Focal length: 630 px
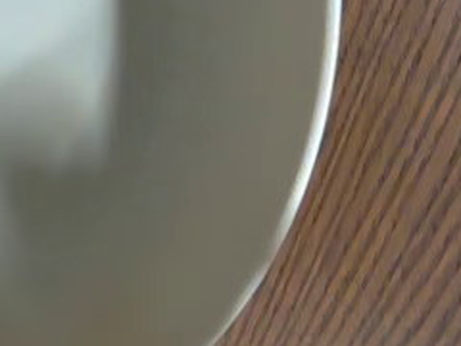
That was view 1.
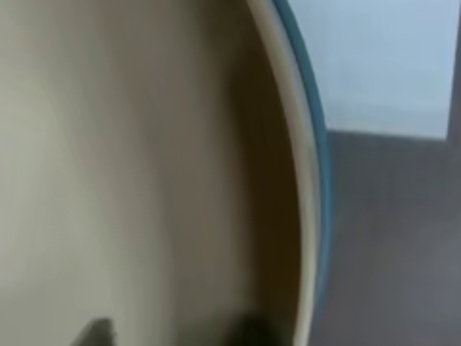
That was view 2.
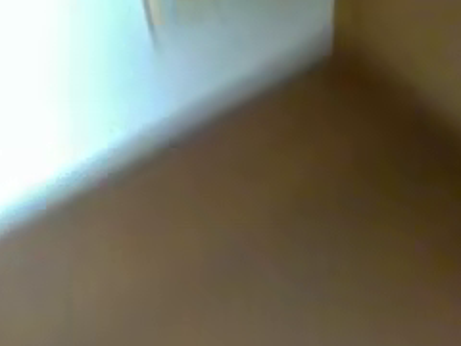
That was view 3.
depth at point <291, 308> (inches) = 23.3
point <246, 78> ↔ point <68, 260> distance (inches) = 11.3
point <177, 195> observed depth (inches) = 26.9
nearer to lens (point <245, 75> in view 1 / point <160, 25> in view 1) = point <245, 75> in view 1
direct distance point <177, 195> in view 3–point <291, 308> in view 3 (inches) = 6.9
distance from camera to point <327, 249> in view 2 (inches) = 7.7
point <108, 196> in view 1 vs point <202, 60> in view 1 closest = point <202, 60> in view 1
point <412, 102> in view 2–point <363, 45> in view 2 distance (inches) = 0.8
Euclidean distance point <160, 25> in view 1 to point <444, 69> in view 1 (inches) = 2.5
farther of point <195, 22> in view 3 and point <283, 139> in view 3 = point <283, 139> in view 3
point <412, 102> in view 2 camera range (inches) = 7.0
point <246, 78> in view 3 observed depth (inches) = 28.5
